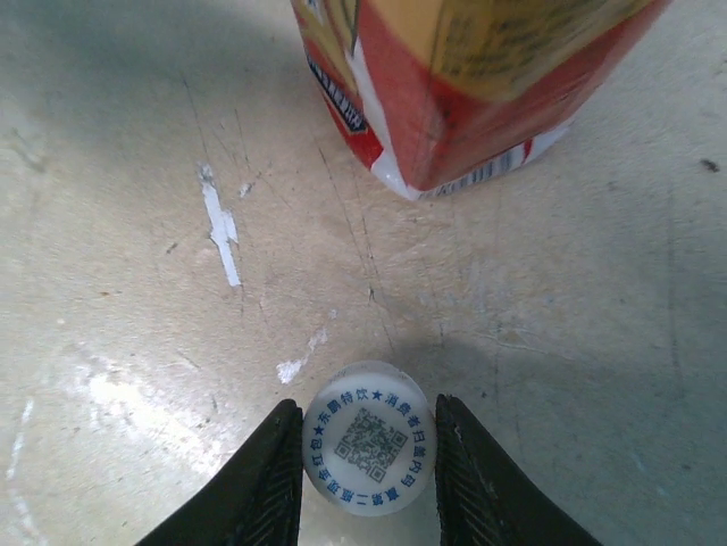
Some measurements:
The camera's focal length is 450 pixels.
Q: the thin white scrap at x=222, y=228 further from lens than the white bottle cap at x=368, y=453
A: Yes
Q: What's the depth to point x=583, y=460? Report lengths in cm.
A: Approximately 11.9 cm
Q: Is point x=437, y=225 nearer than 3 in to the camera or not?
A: No
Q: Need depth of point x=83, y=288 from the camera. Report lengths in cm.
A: Approximately 13.1 cm
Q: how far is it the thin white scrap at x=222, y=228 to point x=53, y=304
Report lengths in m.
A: Approximately 0.055 m
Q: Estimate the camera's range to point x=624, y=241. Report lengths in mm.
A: Approximately 126 mm
